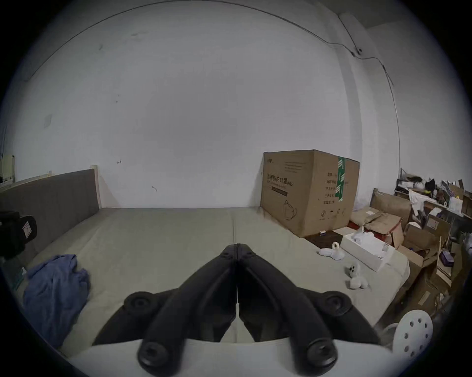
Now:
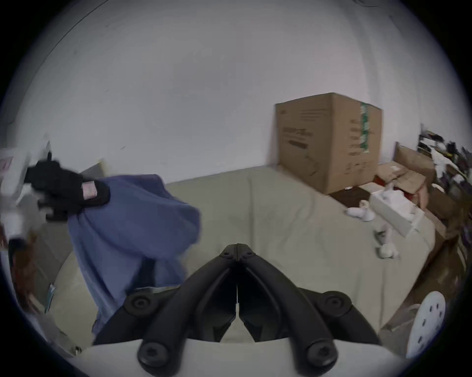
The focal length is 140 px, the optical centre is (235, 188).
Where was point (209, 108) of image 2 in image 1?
[205, 147]
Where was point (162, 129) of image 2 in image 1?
[159, 156]
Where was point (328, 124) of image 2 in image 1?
[307, 176]
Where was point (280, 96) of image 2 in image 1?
[269, 146]
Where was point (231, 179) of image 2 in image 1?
[215, 216]
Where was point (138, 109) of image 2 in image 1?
[142, 130]
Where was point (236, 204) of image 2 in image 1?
[219, 238]
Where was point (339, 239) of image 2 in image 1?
[310, 273]
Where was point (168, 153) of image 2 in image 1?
[160, 180]
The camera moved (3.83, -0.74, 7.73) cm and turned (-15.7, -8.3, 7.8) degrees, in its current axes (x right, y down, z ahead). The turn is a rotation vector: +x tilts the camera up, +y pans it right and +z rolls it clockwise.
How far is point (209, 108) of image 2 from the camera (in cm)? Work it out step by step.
Same point in image 1: (205, 147)
Lens distortion: too large to triangulate
Depth by eye ≈ 88.4 cm
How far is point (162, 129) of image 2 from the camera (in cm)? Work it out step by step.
Same point in image 1: (159, 156)
Lens distortion: too large to triangulate
Depth by eye ≈ 88.3 cm
